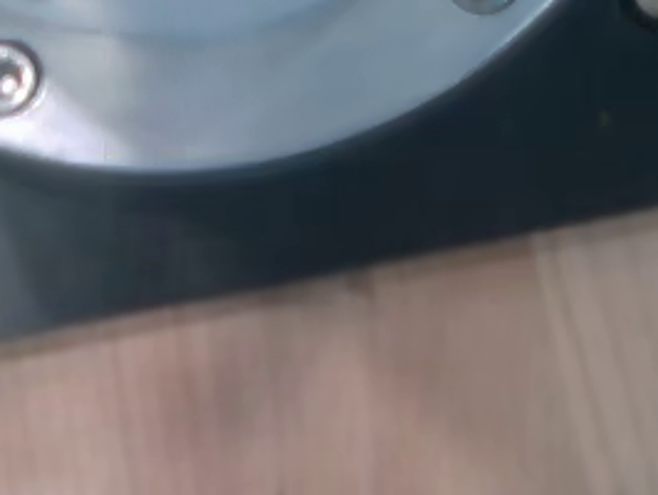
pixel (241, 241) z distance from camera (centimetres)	17.1
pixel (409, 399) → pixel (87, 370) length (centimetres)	3.8
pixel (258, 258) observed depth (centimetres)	17.1
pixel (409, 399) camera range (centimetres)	17.4
